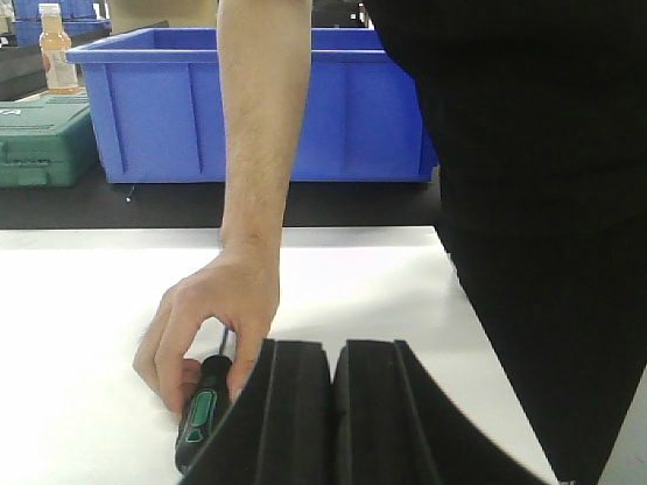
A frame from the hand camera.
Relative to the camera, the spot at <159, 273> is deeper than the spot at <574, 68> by twenty-one centimetres.
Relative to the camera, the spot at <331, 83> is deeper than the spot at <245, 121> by twenty-one centimetres.
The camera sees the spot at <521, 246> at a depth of fifty-six centimetres.
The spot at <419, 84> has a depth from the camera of fifty-five centimetres.
